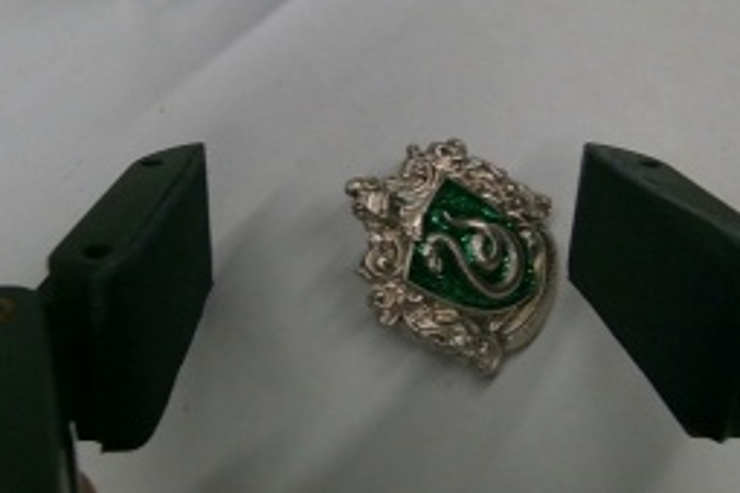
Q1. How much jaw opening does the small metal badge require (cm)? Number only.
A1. 3.9

